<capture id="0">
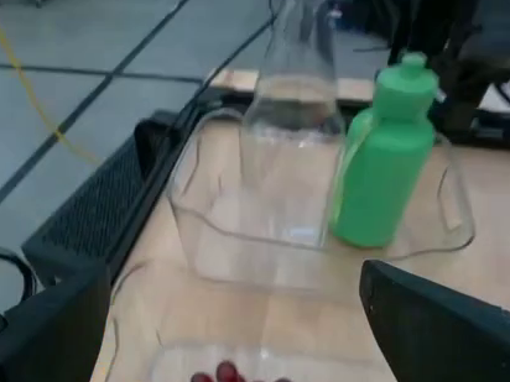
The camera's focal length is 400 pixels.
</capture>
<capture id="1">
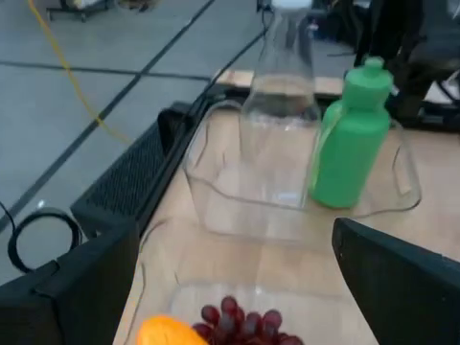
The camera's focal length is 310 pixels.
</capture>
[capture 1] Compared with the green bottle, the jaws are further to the left in the image.
